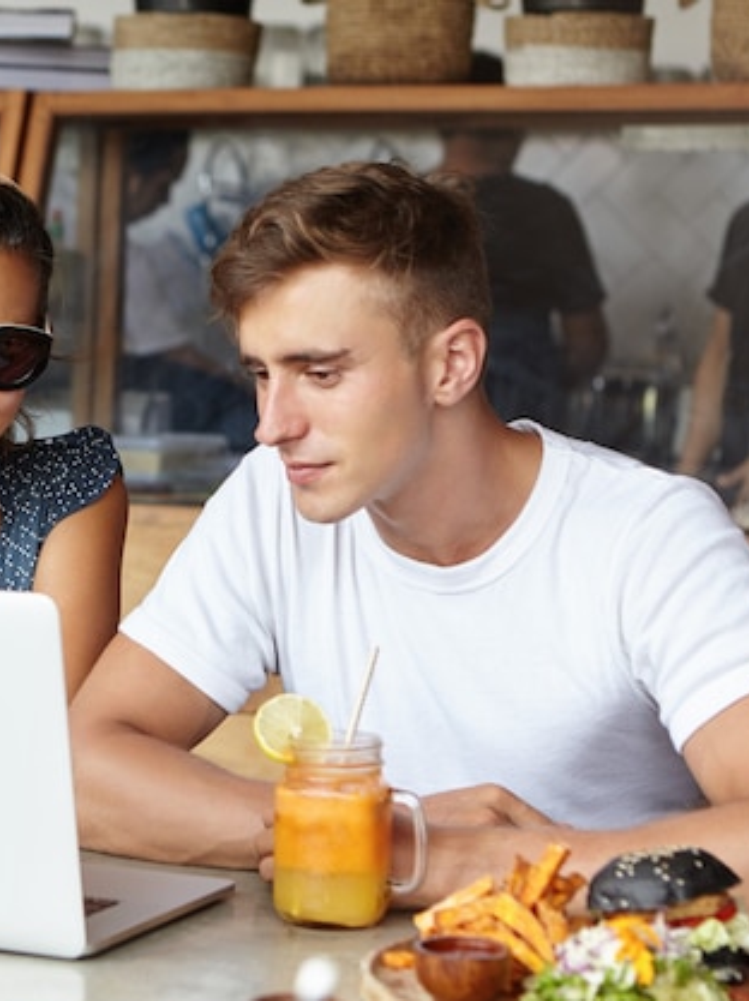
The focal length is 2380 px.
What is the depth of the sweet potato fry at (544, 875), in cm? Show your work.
Edges: (562, 845), (520, 901)
Physical size ~ 4.8 cm
Size in pixels = sqrt((562 - 520)**2 + (901 - 845)**2) = 70 px
Distance from the camera = focal length * physical size / size in pixels = 2380 * 4.8 / 70 = 163.2 cm
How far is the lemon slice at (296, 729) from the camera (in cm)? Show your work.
Edges: (257, 745), (319, 706)
Physical size ~ 5.5 cm
Size in pixels = sqrt((319 - 257)**2 + (745 - 706)**2) = 73 px
Distance from the camera = focal length * physical size / size in pixels = 2380 * 5.5 / 73 = 179.3 cm
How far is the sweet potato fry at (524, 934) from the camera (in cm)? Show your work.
Edges: (498, 892), (543, 968)
Physical size ~ 5.8 cm
Size in pixels = sqrt((543 - 498)**2 + (968 - 892)**2) = 88 px
Distance from the camera = focal length * physical size / size in pixels = 2380 * 5.8 / 88 = 156.9 cm
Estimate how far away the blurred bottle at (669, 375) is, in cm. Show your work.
Edges: (673, 306), (659, 463)
Physical size ~ 24.1 cm
Size in pixels = sqrt((673 - 659)**2 + (463 - 306)**2) = 158 px
Distance from the camera = focal length * physical size / size in pixels = 2380 * 24.1 / 158 = 363.0 cm
